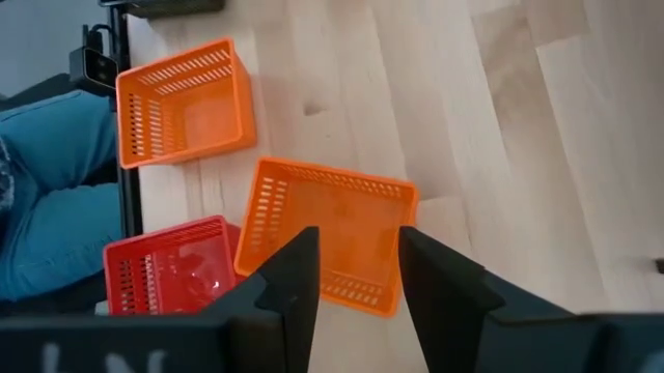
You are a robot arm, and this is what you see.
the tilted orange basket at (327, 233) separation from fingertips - 0.251 m
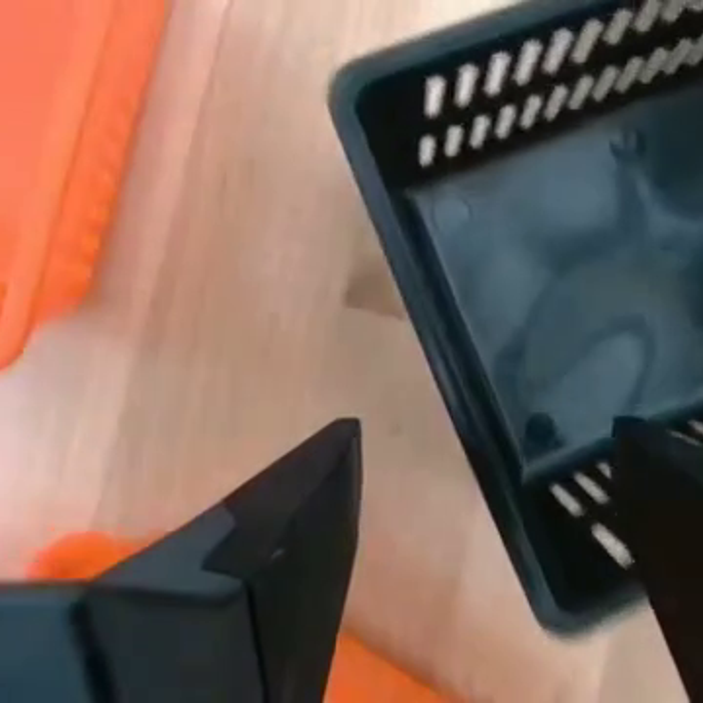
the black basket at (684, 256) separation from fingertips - 0.100 m
